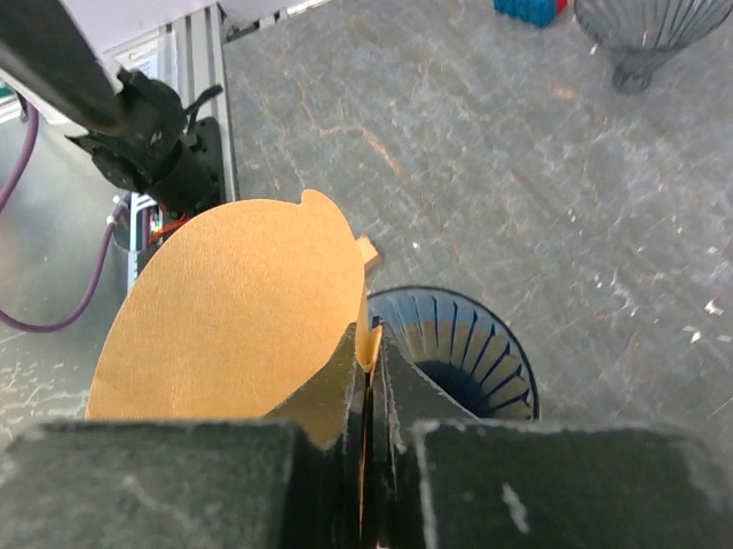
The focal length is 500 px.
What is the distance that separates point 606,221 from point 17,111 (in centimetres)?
77.3

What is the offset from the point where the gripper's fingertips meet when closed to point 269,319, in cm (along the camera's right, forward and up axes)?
(-3.1, 0.2, 0.3)

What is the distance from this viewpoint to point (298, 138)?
1.734ft

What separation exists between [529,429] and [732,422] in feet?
1.220

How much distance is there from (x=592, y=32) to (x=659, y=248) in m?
0.183

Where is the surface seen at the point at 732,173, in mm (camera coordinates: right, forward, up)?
(287, 380, 79)

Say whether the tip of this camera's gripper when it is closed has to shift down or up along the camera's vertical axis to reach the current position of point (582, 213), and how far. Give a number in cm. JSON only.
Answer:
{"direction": "up", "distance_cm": 6.7}

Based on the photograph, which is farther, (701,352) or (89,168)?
(89,168)

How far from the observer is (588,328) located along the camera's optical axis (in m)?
0.365

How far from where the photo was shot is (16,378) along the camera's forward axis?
0.503 meters

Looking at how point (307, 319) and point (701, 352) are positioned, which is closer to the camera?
point (307, 319)

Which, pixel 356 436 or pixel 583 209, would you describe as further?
pixel 583 209

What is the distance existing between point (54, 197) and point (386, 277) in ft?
1.460

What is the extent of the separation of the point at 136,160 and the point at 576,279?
36.7 cm

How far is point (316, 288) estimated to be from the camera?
146 millimetres

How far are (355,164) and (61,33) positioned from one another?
1.342ft

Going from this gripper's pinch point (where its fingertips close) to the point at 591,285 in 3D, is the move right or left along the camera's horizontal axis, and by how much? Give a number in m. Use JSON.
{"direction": "right", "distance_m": 0.172}

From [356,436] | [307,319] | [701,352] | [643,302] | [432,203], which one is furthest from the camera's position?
[432,203]

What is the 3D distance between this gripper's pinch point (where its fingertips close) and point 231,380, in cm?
4.5

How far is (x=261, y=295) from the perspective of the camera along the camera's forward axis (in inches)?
5.93

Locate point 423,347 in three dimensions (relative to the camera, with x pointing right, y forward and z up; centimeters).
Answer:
(2.7, 23.1, -3.4)

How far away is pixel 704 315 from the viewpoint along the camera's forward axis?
1.132 feet

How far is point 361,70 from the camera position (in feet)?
1.780

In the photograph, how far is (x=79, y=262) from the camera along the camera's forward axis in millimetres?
547

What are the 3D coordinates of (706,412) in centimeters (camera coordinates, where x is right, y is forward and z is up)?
(22.5, 32.1, -9.2)

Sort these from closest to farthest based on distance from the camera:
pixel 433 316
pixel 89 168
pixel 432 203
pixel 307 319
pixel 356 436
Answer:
pixel 356 436 → pixel 307 319 → pixel 433 316 → pixel 432 203 → pixel 89 168

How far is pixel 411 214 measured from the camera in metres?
0.450
